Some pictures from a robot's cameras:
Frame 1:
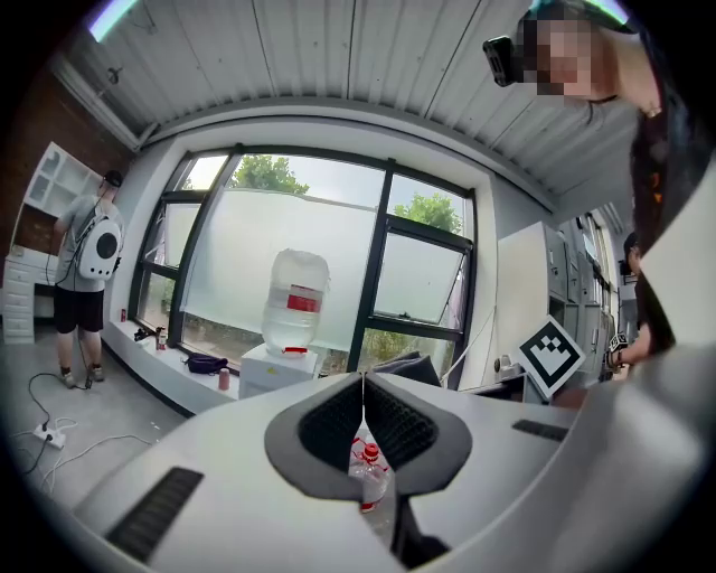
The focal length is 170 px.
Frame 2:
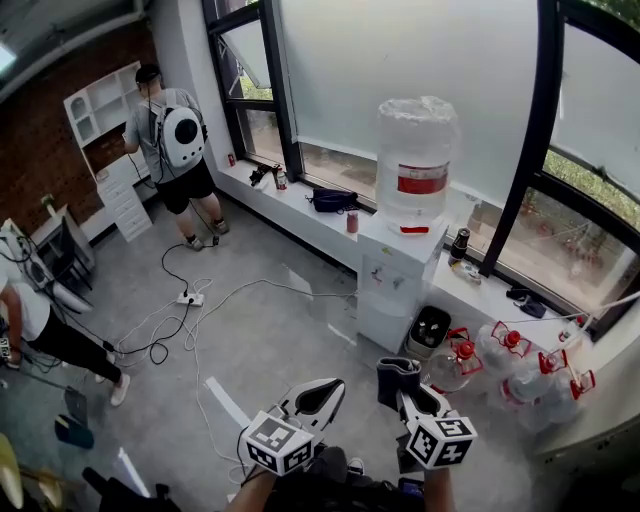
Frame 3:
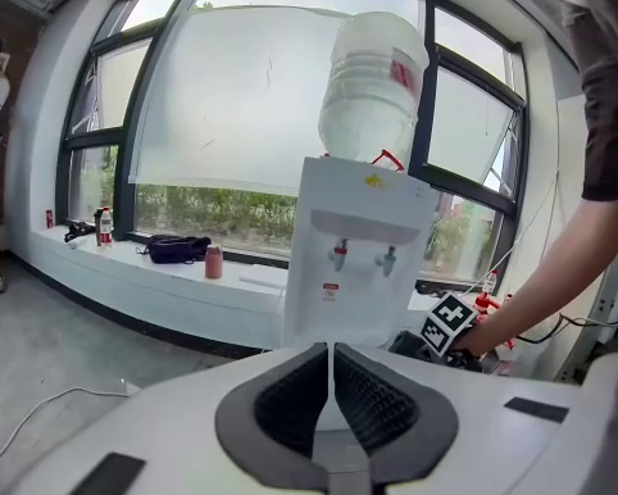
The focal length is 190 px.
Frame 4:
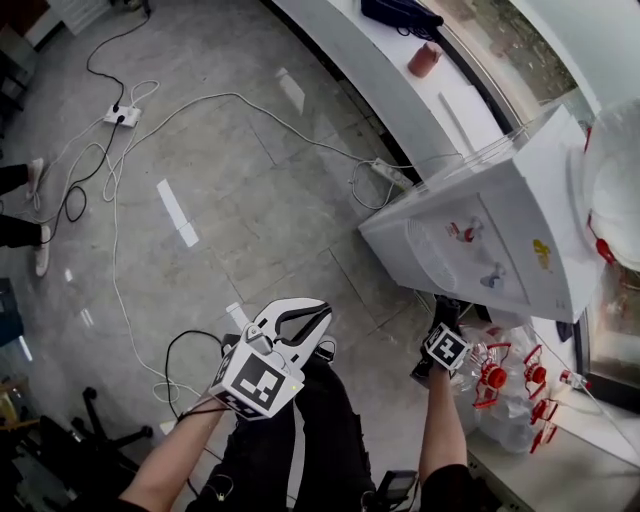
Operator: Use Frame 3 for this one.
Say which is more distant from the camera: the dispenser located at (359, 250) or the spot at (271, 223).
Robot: The spot at (271, 223)
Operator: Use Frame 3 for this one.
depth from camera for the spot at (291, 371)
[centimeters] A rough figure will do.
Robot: 8 centimeters
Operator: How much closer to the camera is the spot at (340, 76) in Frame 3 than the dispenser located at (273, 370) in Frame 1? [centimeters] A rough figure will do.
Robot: 22 centimeters
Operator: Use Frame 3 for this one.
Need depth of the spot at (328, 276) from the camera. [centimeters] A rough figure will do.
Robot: 42 centimeters
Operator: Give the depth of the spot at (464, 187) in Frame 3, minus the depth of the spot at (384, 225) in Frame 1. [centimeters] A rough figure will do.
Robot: -41 centimeters
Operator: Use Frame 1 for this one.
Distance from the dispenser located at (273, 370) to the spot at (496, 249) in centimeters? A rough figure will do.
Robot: 169 centimeters
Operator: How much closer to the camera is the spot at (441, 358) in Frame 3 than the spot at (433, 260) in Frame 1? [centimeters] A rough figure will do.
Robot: 113 centimeters
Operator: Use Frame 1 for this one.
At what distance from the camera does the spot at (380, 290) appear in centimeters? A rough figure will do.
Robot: 132 centimeters
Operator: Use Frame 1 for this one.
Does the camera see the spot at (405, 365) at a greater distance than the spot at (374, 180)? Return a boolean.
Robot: False
